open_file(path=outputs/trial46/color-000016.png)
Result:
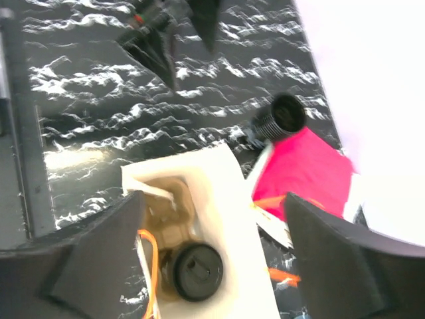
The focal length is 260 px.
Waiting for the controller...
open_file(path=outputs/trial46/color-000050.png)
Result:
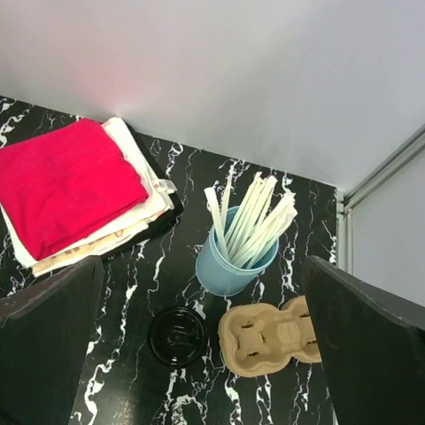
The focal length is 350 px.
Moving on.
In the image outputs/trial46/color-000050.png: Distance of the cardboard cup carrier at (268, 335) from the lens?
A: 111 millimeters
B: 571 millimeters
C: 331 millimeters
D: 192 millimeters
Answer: B
